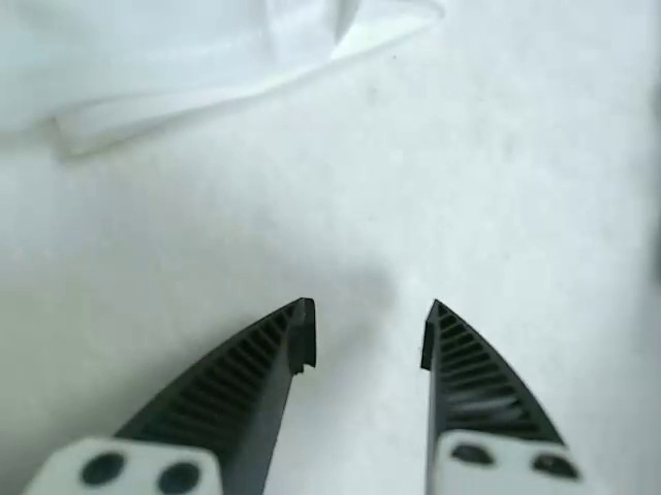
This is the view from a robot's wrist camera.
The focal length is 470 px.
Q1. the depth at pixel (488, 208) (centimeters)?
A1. 15 centimeters

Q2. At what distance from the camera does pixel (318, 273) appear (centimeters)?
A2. 14 centimeters

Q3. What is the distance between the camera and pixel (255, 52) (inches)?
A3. 6 inches

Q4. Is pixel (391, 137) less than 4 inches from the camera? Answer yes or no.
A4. no

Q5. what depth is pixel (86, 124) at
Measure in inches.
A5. 6 inches

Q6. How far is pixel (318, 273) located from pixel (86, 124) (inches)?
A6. 3 inches

